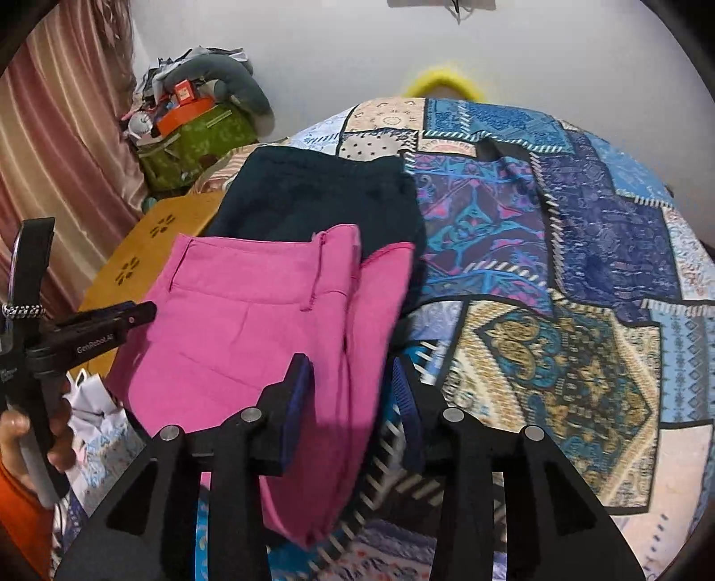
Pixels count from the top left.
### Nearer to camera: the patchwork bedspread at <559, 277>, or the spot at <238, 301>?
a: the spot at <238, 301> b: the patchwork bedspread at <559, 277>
a

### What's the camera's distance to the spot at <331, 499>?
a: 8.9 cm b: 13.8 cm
a

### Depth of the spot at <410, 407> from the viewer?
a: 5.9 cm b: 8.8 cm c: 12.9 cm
b

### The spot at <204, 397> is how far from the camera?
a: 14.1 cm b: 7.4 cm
a

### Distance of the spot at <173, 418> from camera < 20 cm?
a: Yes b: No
a

